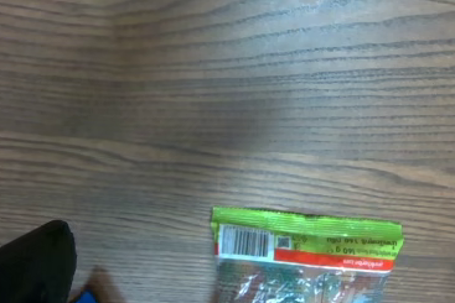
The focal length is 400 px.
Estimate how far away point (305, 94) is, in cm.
28.4
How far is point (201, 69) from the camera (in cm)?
27.2
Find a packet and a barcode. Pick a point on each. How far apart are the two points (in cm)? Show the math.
Packet: at (305, 264), depth ≈ 27.3 cm
Barcode: at (244, 243), depth ≈ 27.5 cm
Offset across the image ≈ 4.4 cm
Depth offset = 27.5 − 27.3 = 0.2 cm
Straight-line distance = √(offset across the image² + depth offset²) = √(4.4² + 0.2²) = 4.4 cm
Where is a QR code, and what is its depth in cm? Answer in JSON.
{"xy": [283, 239], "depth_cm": 28.1}
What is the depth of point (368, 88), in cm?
28.9
